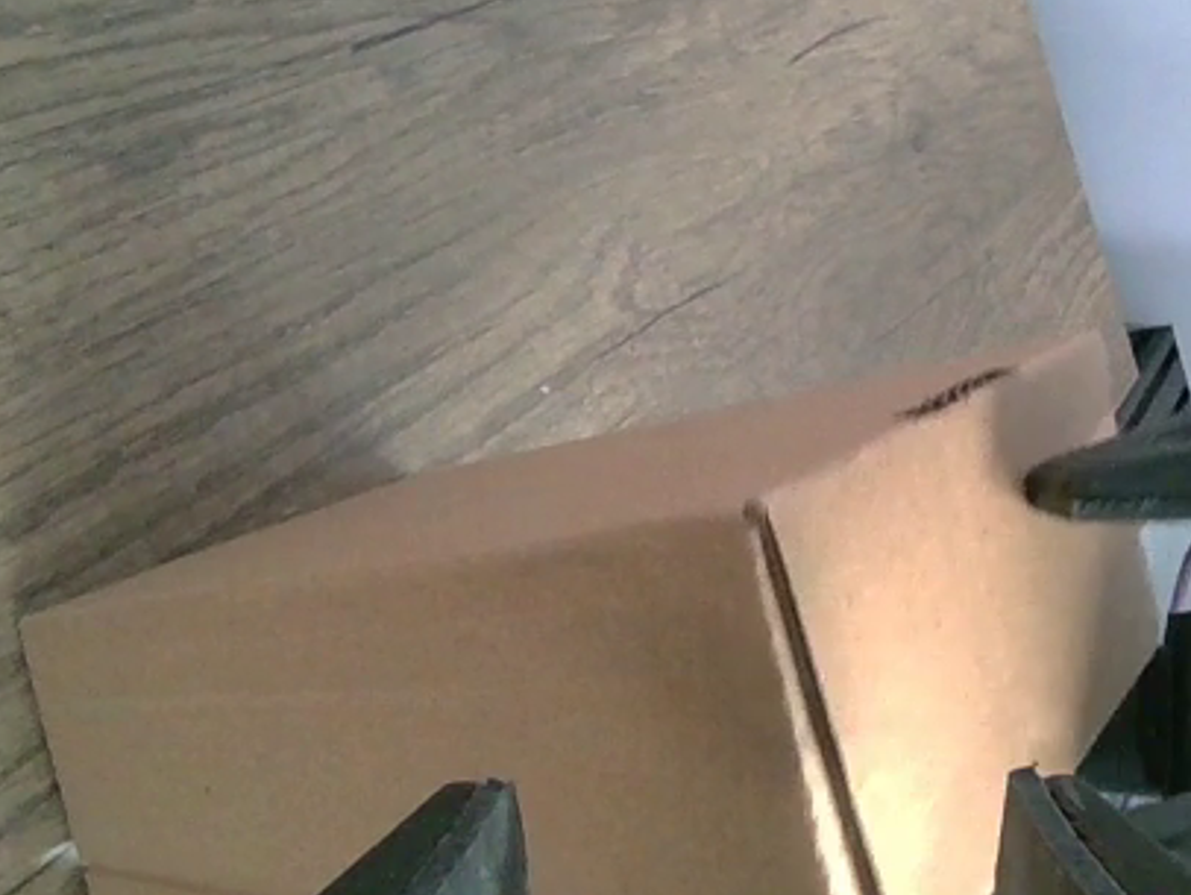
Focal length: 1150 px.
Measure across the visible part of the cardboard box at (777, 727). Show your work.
Real size ~ 18.9 cm
Edge pixels: (93, 869), (1147, 651)
Size in the image = sqrt((1147 - 93)**2 + (869 - 651)**2) = 1076 px
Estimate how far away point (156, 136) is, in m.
0.25
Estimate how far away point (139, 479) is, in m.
0.24
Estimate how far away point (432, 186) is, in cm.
30.3
